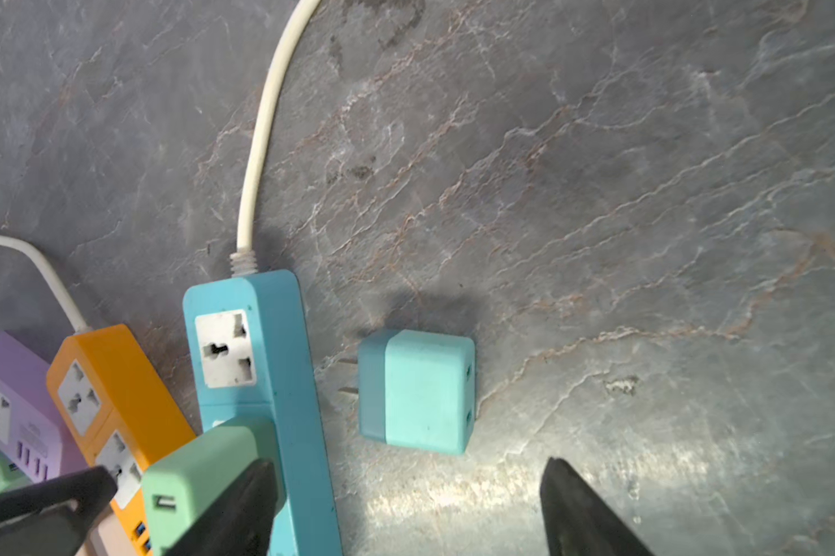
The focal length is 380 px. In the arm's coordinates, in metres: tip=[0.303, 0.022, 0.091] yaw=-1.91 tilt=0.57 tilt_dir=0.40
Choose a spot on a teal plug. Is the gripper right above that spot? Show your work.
Teal plug: pixel (422, 392)
Going straight down, the gripper lands at: (459, 398)
Offset right in the image ≈ -0.014 m
Offset up in the image ≈ 0.000 m
Image right, in the arm's axes = (cos(yaw), sin(yaw)) = (cos(-1.91), sin(-1.91)) = (-0.333, -0.943)
Image up, in the arm's axes = (-sin(yaw), cos(yaw)) = (0.943, -0.333)
Move = offset right · image right + offset up · image up = -0.014 · (-0.333, -0.943) + 0.000 · (0.943, -0.333) = (0.005, 0.013) m
Target = tip + move = (0.303, 0.022) + (0.005, 0.013) = (0.308, 0.035) m
Distance to move = √(0.005² + 0.013²) = 0.014 m
Lined up (within 0.02 m)? 0.014 < 0.02, so yes
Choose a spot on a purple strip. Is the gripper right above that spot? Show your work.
Purple strip: pixel (5, 384)
Going straight down, the gripper lands at: (459, 398)
Offset right in the image ≈ -0.324 m
Offset up in the image ≈ -0.038 m, ignoring height (the point only appears above the landing spot because of the viewpoint)
Image right, in the arm's axes = (cos(yaw), sin(yaw)) = (cos(-1.91), sin(-1.91)) = (-0.333, -0.943)
Image up, in the arm's axes = (-sin(yaw), cos(yaw)) = (0.943, -0.333)
Move = offset right · image right + offset up · image up = -0.324 · (-0.333, -0.943) + (-0.038) · (0.943, -0.333) = (0.072, 0.318) m
Target = tip + move = (0.303, 0.022) + (0.072, 0.318) = (0.375, 0.340) m
Distance to move = √(0.072² + 0.318²) = 0.326 m
Lined up (within 0.02 m)? 0.326 ≥ 0.02, so no
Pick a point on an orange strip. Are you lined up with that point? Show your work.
Orange strip: pixel (117, 384)
Going straight down, the gripper lands at: (459, 398)
Offset right in the image ≈ -0.211 m
Offset up in the image ≈ -0.025 m, ignoring height (the point only appears above the landing spot because of the viewpoint)
Image right, in the arm's axes = (cos(yaw), sin(yaw)) = (cos(-1.91), sin(-1.91)) = (-0.333, -0.943)
Image up, in the arm's axes = (-sin(yaw), cos(yaw)) = (0.943, -0.333)
Move = offset right · image right + offset up · image up = -0.211 · (-0.333, -0.943) + (-0.025) · (0.943, -0.333) = (0.047, 0.207) m
Target = tip + move = (0.303, 0.022) + (0.047, 0.207) = (0.350, 0.229) m
Distance to move = √(0.047² + 0.207²) = 0.212 m
Lined up (within 0.02 m)? 0.212 ≥ 0.02, so no
